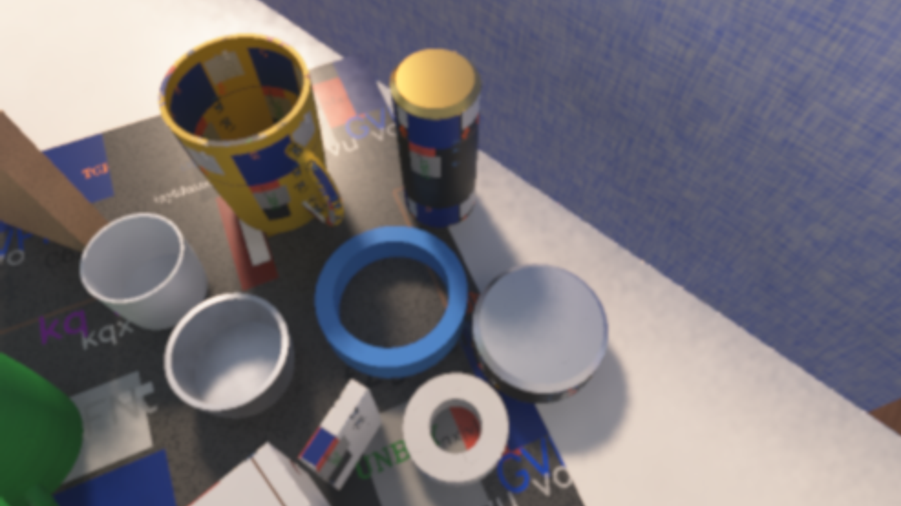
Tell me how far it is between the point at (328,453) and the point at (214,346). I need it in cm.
13.9cm.
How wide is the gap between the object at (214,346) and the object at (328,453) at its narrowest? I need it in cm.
4.9cm.
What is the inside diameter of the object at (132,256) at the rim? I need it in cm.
5.8cm.
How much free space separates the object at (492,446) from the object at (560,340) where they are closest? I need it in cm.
0.5cm.
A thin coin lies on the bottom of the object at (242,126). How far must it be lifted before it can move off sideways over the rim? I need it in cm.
11.2cm.
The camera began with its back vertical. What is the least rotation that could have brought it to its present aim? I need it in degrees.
63 deg.
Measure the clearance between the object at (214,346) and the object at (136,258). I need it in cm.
1.7cm.
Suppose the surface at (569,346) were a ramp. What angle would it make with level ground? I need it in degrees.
0 deg.
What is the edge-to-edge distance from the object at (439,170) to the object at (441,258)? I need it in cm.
1.5cm.
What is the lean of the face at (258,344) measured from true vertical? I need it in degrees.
90 deg.
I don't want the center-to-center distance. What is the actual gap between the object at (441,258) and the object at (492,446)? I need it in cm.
1.3cm.
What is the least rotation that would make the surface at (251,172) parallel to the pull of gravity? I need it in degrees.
3 deg.
